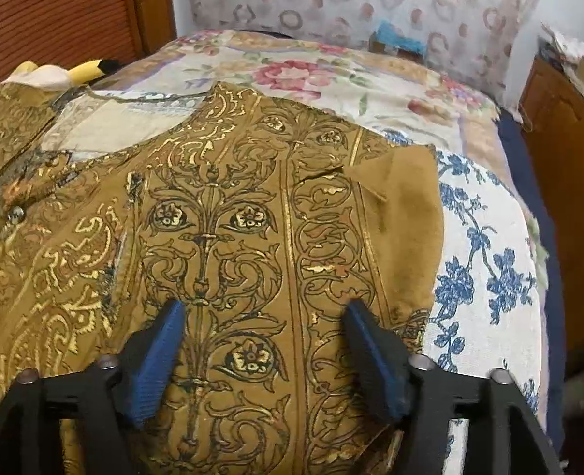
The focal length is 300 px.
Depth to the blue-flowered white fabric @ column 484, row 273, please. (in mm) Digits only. 146
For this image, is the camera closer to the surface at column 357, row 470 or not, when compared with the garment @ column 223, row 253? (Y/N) Y
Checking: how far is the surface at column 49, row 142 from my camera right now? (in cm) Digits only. 19.5
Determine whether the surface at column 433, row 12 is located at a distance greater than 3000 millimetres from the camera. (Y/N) N
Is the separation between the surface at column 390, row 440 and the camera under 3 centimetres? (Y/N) N
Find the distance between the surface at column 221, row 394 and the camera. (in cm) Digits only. 9.9
